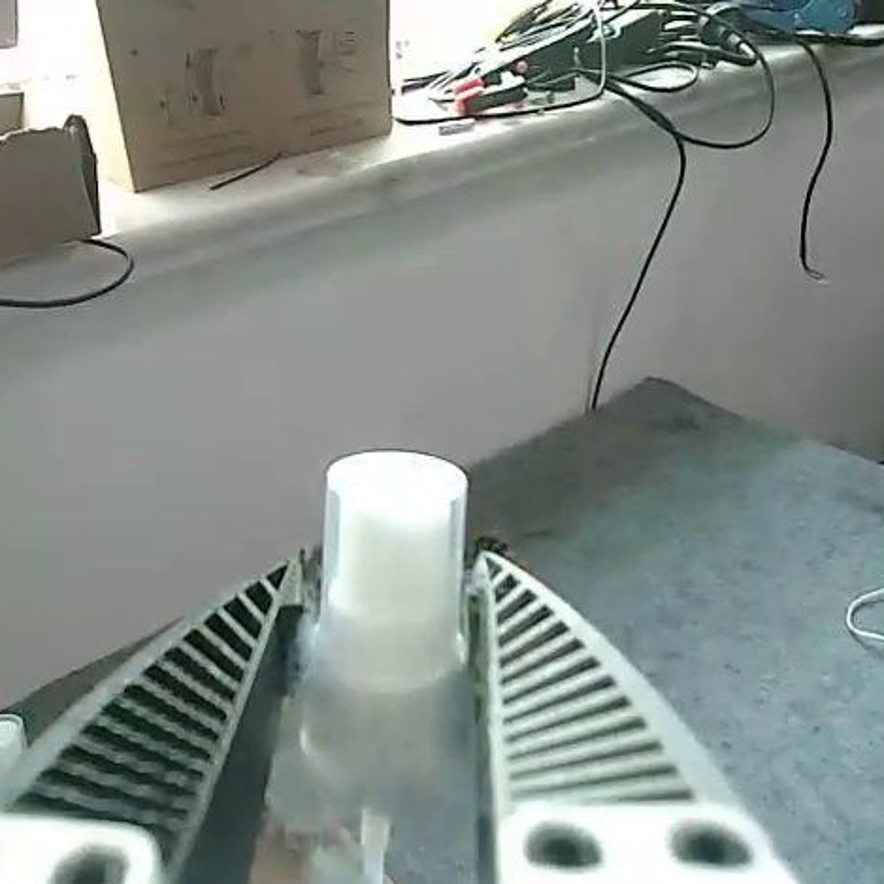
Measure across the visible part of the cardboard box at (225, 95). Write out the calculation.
Real size ~ 18.8 cm
Edges: (89, 95), (389, 95)
Size in the image = 389 - 89 = 300 px
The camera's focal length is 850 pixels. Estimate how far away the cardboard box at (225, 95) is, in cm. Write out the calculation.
Distance from the camera = focal length * real size / size in the image = 850 * 18.8 / 300 = 53.3 cm
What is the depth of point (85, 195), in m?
0.38
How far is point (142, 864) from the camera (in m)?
0.07
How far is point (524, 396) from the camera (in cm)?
69.5
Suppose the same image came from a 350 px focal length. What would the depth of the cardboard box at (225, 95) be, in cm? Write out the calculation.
Distance from the camera = focal length * real size / size in the image = 350 * 18.8 / 300 = 21.9 cm
